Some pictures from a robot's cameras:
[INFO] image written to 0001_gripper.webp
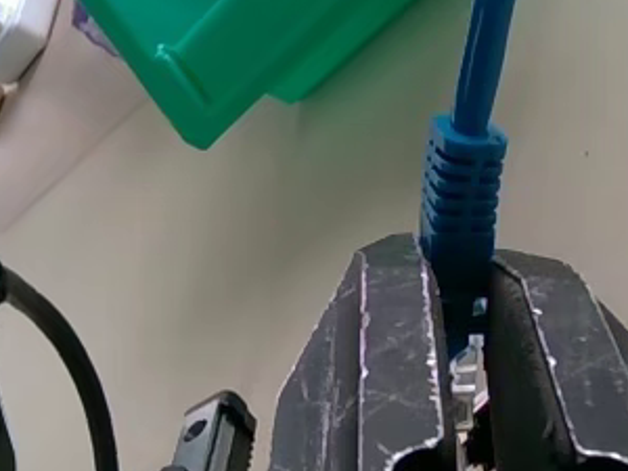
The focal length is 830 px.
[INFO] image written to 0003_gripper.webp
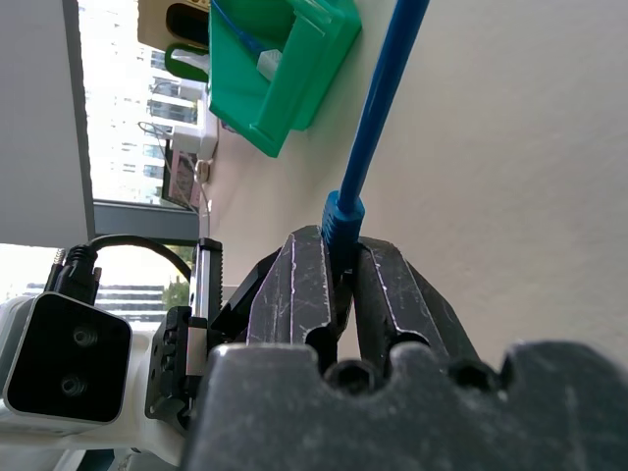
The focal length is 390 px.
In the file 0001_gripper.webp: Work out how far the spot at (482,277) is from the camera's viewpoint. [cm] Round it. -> roughly 9 cm
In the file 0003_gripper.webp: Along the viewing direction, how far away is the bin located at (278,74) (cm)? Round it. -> roughly 25 cm
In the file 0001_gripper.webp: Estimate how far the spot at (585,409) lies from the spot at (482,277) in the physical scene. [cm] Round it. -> roughly 3 cm
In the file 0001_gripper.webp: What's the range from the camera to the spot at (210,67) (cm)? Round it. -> roughly 23 cm
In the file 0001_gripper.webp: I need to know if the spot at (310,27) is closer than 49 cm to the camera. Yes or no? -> yes
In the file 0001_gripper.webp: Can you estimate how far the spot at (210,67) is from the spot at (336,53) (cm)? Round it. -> roughly 4 cm
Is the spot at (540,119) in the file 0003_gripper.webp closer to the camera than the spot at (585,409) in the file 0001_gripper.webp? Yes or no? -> no
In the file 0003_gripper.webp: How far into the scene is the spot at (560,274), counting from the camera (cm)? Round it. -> roughly 11 cm
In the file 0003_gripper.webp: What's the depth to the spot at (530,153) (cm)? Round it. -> roughly 13 cm
